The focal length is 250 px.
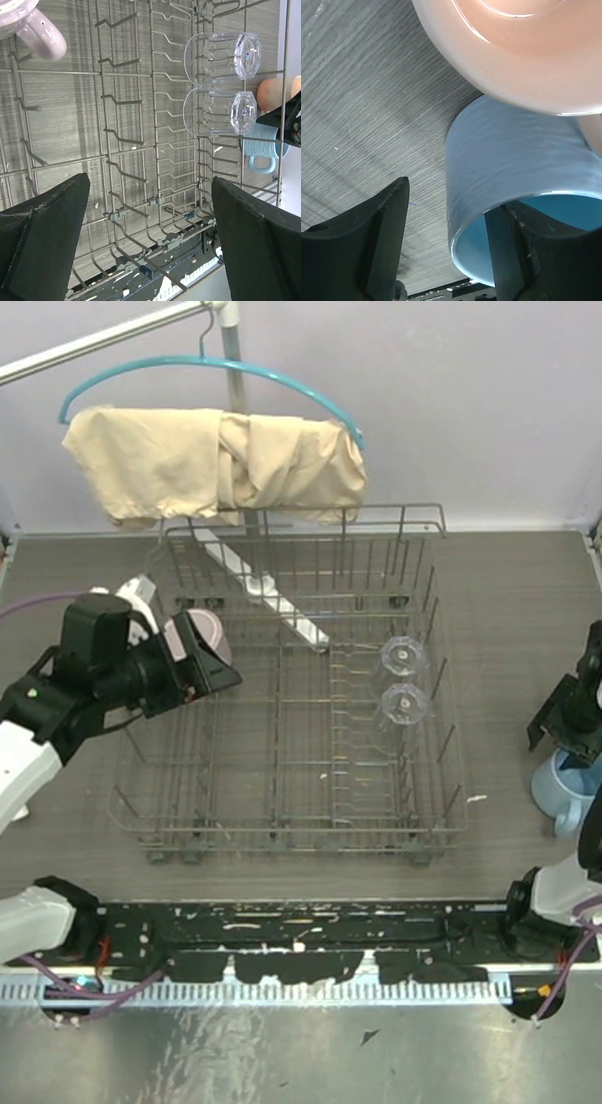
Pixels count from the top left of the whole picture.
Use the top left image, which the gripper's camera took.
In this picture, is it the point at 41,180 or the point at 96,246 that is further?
the point at 96,246

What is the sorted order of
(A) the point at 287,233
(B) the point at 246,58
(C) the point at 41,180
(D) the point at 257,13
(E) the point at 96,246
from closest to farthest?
(A) the point at 287,233, (C) the point at 41,180, (B) the point at 246,58, (E) the point at 96,246, (D) the point at 257,13

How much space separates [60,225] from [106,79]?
291 millimetres

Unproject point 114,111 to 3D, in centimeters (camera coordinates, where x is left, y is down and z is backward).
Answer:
(5.5, -5.9, -37.7)

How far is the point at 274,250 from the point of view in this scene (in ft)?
0.241

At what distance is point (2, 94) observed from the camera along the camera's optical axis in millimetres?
281

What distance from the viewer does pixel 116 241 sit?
0.384m

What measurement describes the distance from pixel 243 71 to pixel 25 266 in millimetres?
353

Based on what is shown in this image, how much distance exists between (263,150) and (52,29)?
20.64 inches

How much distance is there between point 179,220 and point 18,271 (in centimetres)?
44.9

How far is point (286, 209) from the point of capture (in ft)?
2.666

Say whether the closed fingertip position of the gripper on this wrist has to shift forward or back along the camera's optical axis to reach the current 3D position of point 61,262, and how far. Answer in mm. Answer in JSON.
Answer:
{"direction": "back", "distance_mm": 42}

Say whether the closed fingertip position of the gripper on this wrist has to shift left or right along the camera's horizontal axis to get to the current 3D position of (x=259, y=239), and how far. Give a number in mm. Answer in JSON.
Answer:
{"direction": "right", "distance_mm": 38}

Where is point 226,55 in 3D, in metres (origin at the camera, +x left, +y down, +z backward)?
(-0.109, -0.135, -0.347)

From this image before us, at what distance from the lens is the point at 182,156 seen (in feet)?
1.587

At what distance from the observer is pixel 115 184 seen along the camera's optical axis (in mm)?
393

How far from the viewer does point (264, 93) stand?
0.613 meters

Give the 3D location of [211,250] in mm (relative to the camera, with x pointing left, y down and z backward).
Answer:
(-144, 240, -578)

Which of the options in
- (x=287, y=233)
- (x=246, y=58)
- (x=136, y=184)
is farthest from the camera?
(x=136, y=184)

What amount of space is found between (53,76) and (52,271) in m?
0.273

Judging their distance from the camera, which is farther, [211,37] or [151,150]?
[151,150]

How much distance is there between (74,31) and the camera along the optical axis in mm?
323

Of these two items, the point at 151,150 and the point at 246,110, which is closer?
the point at 246,110

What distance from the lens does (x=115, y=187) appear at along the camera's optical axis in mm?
394

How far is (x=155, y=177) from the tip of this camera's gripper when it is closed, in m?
0.298

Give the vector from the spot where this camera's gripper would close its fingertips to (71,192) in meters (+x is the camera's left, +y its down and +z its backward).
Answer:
(0.038, 0.003, 0.031)

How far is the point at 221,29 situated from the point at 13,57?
0.411 metres
